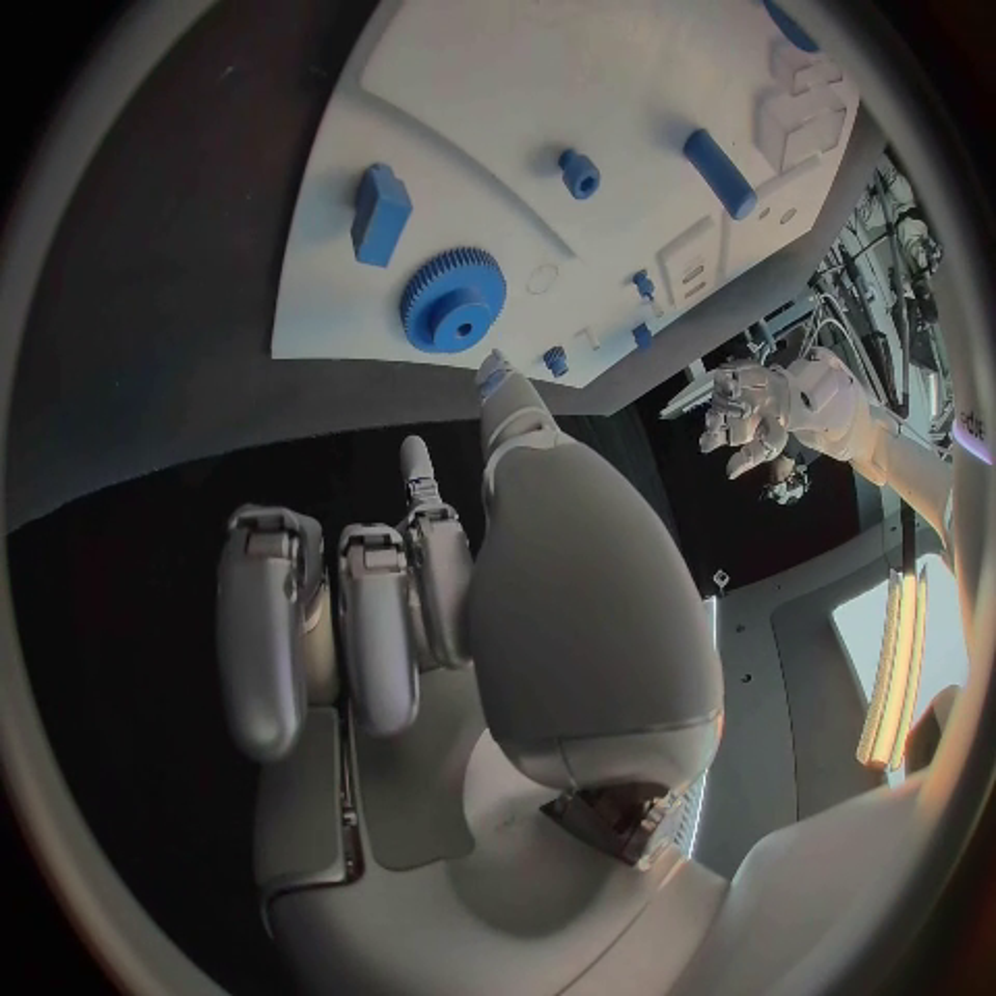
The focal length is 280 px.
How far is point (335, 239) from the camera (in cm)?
8.3
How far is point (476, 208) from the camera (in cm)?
9.6
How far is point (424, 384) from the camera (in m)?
0.220
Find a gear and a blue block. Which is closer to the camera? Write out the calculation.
Gear: at (457, 295), depth ≈ 12.2 cm
Blue block: at (378, 223), depth ≈ 6.5 cm
Depths: 6.5 < 12.2
Closer to the camera: blue block
